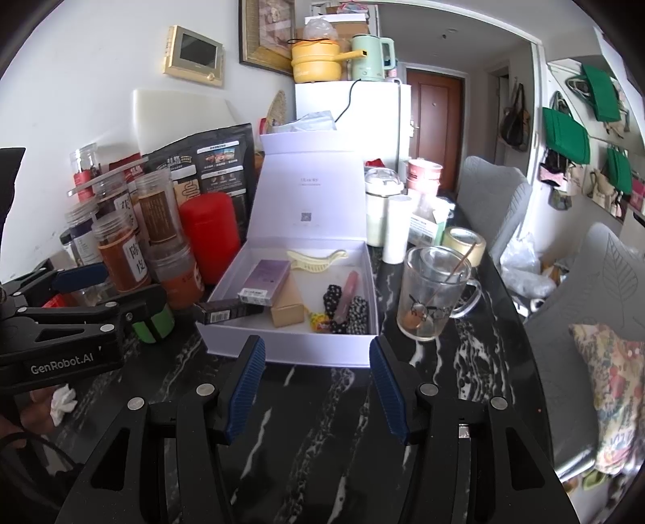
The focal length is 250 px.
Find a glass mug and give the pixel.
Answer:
(433, 296)

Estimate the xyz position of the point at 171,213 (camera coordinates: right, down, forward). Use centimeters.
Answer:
(-21.2, -9.1, 30.9)

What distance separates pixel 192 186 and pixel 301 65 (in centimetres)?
83.3

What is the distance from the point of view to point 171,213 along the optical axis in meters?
0.309

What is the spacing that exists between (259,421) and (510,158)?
259.5 centimetres

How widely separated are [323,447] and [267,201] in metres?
0.431

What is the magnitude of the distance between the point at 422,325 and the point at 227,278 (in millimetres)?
293

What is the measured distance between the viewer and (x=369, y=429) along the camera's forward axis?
22.4 centimetres

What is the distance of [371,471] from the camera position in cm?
18.4

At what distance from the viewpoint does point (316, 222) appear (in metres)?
0.451

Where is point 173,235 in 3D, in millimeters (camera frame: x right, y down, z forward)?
(-215, -60, 324)

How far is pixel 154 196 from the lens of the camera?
281mm

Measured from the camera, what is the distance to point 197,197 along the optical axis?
39.6 cm

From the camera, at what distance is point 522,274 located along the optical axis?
4.475 ft

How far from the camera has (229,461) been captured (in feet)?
0.628

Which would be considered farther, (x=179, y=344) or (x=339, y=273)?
(x=339, y=273)

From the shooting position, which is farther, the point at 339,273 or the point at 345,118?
the point at 345,118

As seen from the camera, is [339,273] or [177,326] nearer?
[177,326]
